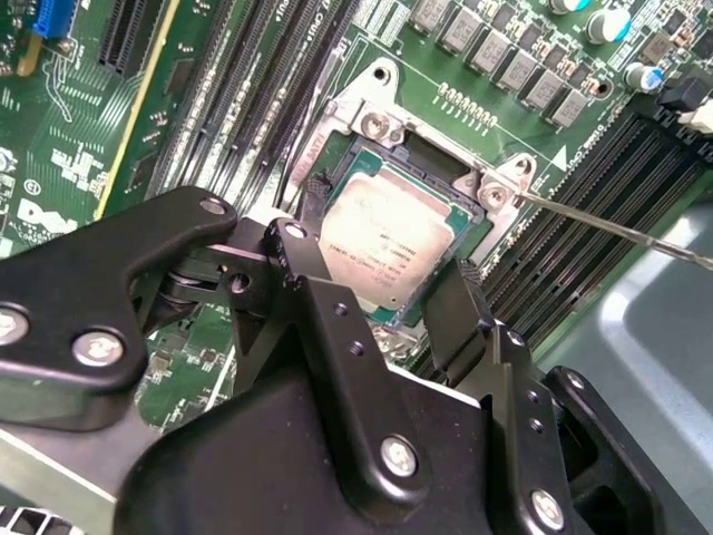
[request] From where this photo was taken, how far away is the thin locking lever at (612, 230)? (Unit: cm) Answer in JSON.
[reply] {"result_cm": 11.0}
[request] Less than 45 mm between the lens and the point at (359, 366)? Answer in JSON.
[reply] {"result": false}
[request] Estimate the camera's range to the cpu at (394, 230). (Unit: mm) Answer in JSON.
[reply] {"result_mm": 148}
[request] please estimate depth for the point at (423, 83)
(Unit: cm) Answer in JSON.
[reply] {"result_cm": 13.4}
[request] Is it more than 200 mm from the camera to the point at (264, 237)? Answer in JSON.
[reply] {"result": false}
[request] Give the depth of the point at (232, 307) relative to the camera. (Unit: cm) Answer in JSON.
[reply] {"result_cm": 10.7}
